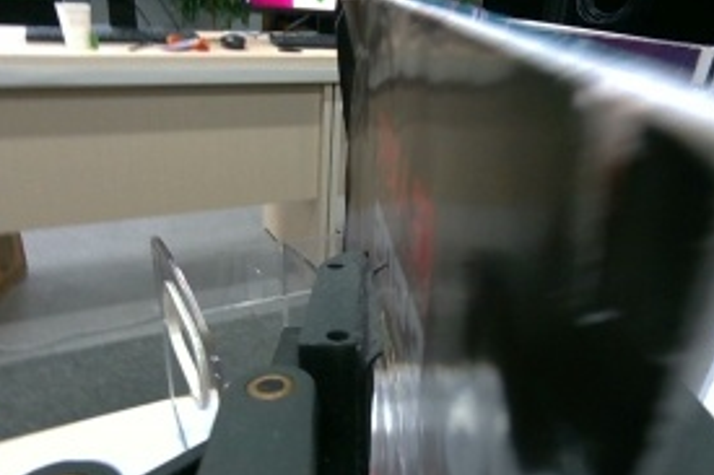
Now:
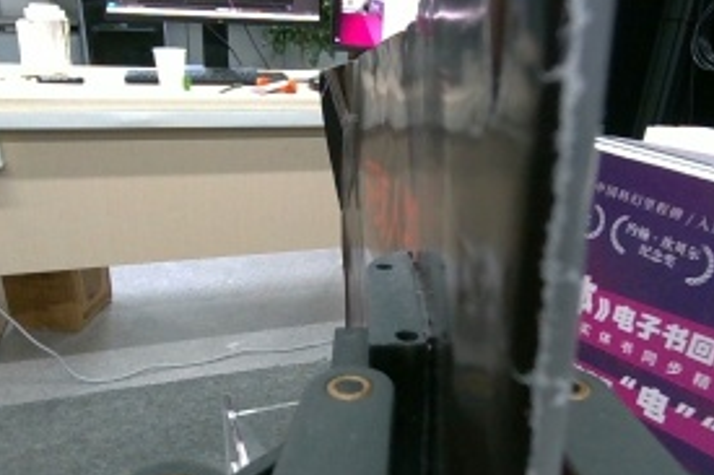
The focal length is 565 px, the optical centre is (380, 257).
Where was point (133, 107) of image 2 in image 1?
[40, 64]
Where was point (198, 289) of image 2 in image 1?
[119, 257]
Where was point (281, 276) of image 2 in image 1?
[205, 241]
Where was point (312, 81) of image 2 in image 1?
[224, 39]
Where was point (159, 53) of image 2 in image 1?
[63, 9]
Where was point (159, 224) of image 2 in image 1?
[74, 186]
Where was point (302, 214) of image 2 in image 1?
[222, 172]
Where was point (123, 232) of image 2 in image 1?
[36, 195]
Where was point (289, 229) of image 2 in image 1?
[209, 188]
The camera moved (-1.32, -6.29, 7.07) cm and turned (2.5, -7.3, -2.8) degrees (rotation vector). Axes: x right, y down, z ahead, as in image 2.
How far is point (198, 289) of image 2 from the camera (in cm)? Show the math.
Same point in image 1: (119, 257)
Lens distortion: small
Without the rotation = (119, 257) rotated by (-2.5, 7.3, 2.8) degrees = (202, 271)
Disparity in y = 271 - 289 = -18 px
Pixels from centre = 271 - 257 = 14 px
Depth = (focal length * move down - pixels from centre * move ahead) / disparity = (565 * (-6.29) - 14 * 7.07) / (-18) = (-3553.85 - 98.98) / (-18) = -3652.83 / (-18) = 202.9 cm
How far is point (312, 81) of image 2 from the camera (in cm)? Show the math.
Same point in image 1: (224, 39)
Lens distortion: small
Without the rotation = (224, 39) rotated by (-2.5, 7.3, 2.8) degrees = (311, 67)
Disparity in y = 67 - 81 = -14 px
Pixels from centre = 67 - 257 = -190 px
Depth = (focal length * move down - pixels from centre * move ahead) / disparity = (565 * (-6.29) - (-190) * 7.07) / (-14) = (-3553.85 - (-1343.3)) / (-14) = -2210.55 / (-14) = 157.9 cm
